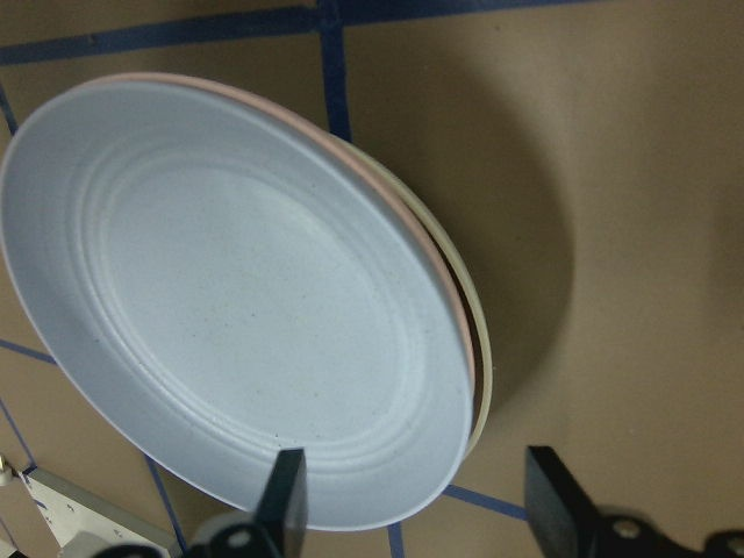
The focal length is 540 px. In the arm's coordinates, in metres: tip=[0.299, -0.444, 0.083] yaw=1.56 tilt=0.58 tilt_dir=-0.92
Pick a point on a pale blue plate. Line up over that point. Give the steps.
Pale blue plate: at (234, 302)
Going straight down, the gripper lands at: (465, 385)
Offset right in the image ≈ -0.124 m
Offset up in the image ≈ -0.003 m
Image right, in the arm's axes = (cos(yaw), sin(yaw)) = (cos(1.56), sin(1.56)) = (0.011, 1.000)
Image up, in the arm's axes = (-sin(yaw), cos(yaw)) = (-1.000, 0.011)
Move = offset right × image right + offset up × image up = -0.124 × (0.011, 1.000) + (-0.003) × (-1.000, 0.011) = (0.002, -0.124) m
New position = tip + move = (0.299, -0.444) + (0.002, -0.124) = (0.301, -0.568) m
Length of the move = √(0.002² + (-0.124)²) = 0.124 m
Lined up before moving (within 0.02 m)? 0.124 ≥ 0.02, so no
